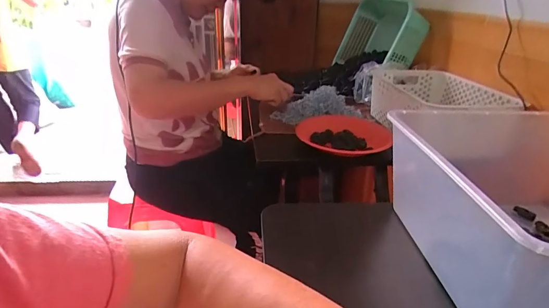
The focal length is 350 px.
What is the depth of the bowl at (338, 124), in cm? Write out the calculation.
Edges: (294, 129), (392, 142)
True size ≈ 20.9 cm
Size in the image = √((392 − 294)² + (142 − 129)²) = 99 px
Depth = focal length × true size ÷ size in the image = 350 × 20.9 ÷ 99 = 73.9 cm
